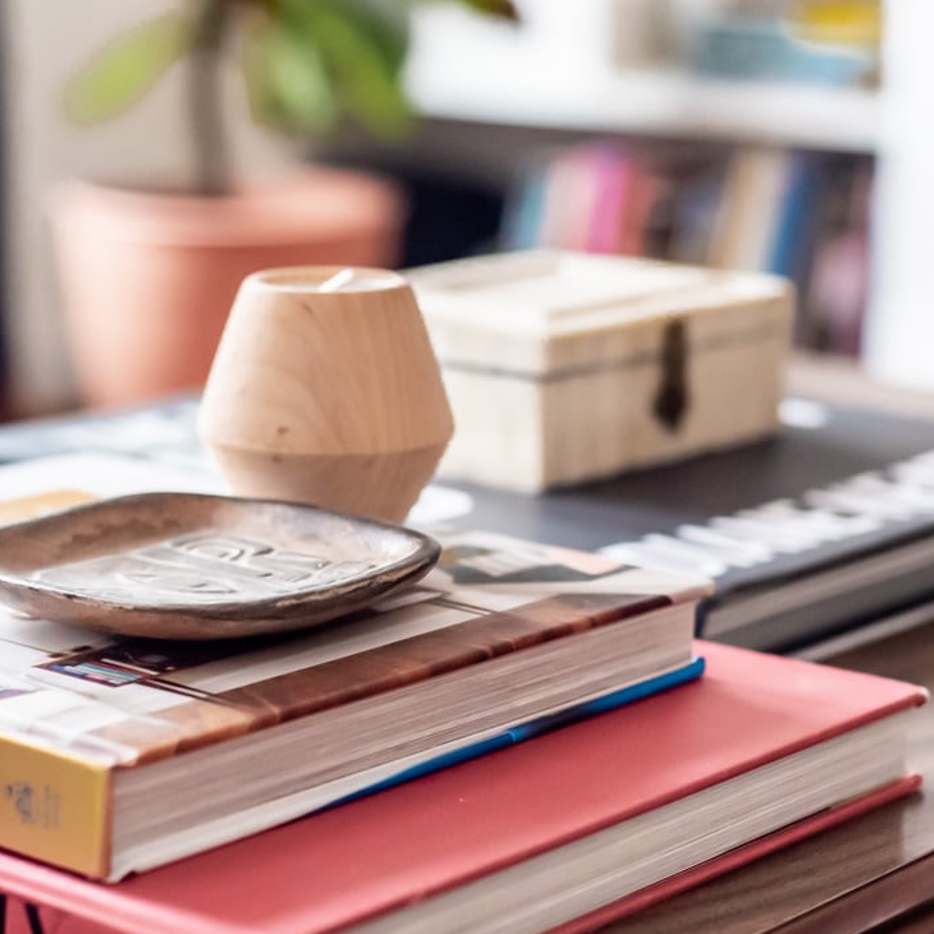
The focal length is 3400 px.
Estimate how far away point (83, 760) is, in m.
0.83
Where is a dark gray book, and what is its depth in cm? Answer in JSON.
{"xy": [763, 509], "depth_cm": 114.2}
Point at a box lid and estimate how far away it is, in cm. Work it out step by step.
Location: (589, 310)
Edges: (425, 310), (787, 306)
Size in pixels = √((787 - 425)² + (310 - 306)²) = 362 px
Real size ≈ 13.1 cm
Depth = focal length · real size / size in pixels = 3400 · 13.1 / 362 = 123.0 cm
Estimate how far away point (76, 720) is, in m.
0.84
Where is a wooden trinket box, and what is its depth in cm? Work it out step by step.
Location: (598, 362)
Edges: (443, 366), (785, 358)
Size in pixels = √((785 - 443)² + (366 - 358)²) = 342 px
Real size ≈ 12.1 cm
Depth = focal length · real size / size in pixels = 3400 · 12.1 / 342 = 120.3 cm
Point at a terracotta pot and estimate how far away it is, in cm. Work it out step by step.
Location: (194, 269)
Edges: (67, 320), (393, 189)
Size in pixels = √((393 - 67)² + (320 - 189)²) = 351 px
Real size ≈ 25.9 cm
Depth = focal length · real size / size in pixels = 3400 · 25.9 / 351 = 250.9 cm
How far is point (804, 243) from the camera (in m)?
2.58
